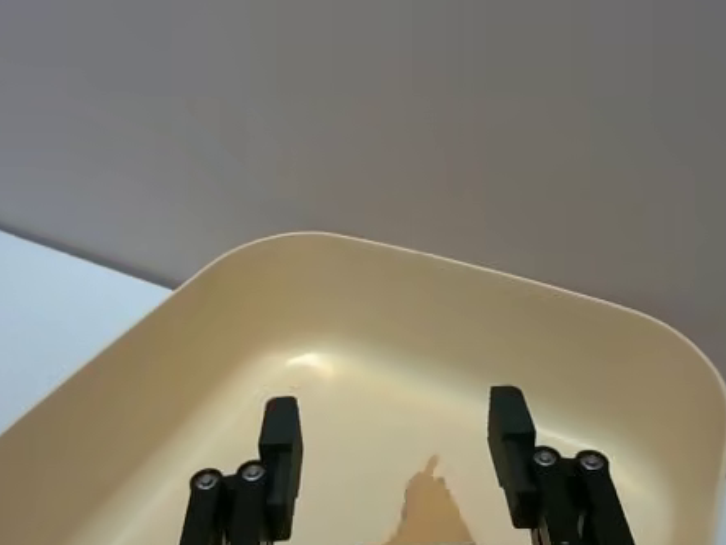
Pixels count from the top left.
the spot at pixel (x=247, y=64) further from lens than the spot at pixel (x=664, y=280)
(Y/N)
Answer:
Y
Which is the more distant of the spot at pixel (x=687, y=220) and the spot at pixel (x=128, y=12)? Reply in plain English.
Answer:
My answer is the spot at pixel (x=128, y=12).
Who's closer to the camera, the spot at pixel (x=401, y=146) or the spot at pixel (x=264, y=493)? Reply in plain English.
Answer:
The closer one is the spot at pixel (x=264, y=493).
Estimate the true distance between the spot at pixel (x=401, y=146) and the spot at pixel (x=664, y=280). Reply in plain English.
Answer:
They're about 0.125m apart.
